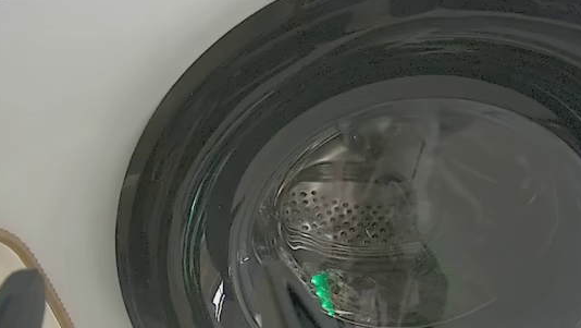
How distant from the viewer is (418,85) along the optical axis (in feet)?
1.248

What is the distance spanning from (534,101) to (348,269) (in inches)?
8.69

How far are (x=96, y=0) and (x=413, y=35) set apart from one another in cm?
21.1

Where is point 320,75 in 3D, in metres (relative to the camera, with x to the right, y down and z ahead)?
(0.018, -0.057, 0.369)

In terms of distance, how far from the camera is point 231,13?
1.198ft

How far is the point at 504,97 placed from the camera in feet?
1.257

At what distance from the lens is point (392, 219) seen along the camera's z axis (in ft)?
1.614

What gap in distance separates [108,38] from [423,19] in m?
0.208

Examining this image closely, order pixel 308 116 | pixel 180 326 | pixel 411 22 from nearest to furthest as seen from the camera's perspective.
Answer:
pixel 411 22 < pixel 308 116 < pixel 180 326

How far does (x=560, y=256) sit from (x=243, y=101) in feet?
0.907

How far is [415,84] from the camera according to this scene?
14.99 inches

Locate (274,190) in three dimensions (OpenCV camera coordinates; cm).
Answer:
(-1.3, 2.2, 44.3)

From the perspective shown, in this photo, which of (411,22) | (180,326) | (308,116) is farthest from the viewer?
(180,326)

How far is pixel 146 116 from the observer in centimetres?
39.5

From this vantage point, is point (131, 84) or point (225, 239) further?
point (225, 239)

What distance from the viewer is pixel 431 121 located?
1.404 feet

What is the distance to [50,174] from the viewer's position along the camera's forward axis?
424 millimetres

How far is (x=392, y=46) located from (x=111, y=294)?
32.5cm

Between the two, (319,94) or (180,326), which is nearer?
(319,94)

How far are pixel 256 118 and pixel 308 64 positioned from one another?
0.169 ft

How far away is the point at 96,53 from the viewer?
1.241ft

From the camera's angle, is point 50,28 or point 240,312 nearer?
point 50,28

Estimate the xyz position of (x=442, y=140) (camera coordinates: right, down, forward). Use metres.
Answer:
(0.112, -0.017, 0.443)
